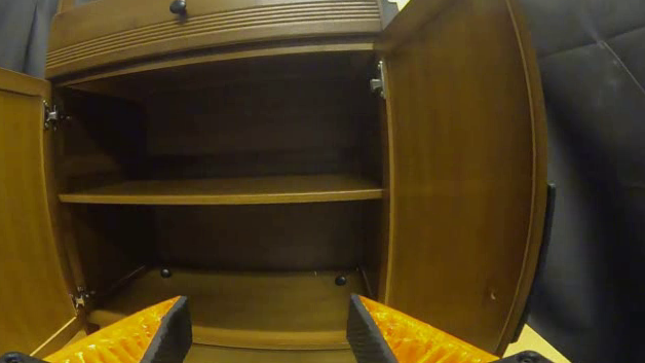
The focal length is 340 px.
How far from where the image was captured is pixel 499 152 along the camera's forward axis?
184 mm

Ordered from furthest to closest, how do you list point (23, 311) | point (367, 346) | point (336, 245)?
point (336, 245), point (23, 311), point (367, 346)

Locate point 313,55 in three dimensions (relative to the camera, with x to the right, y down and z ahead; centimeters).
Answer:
(-0.7, -19.2, 41.5)

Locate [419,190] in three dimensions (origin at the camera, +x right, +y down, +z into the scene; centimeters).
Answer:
(10.2, 1.2, 33.4)

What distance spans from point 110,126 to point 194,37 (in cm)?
32.8

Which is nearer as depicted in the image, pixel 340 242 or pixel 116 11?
pixel 116 11

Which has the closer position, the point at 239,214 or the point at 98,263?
the point at 98,263

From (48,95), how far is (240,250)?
59.7cm

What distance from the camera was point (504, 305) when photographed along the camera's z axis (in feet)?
0.567

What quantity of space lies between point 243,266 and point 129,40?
0.650 metres

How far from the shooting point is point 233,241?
79.2 centimetres

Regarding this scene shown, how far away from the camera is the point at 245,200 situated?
424mm

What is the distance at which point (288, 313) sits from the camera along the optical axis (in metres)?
0.592

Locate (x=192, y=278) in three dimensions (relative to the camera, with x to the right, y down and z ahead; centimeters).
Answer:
(-30.6, 27.1, 72.4)

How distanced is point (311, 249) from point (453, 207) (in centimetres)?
58.5

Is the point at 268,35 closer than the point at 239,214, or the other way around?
the point at 268,35

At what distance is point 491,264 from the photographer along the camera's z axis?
0.195 metres

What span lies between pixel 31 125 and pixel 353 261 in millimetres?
768

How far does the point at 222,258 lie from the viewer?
79.9 centimetres

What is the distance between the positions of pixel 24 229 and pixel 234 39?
0.454 meters

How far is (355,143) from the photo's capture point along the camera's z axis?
0.705 m

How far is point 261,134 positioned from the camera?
697mm

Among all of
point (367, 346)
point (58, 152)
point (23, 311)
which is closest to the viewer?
point (367, 346)
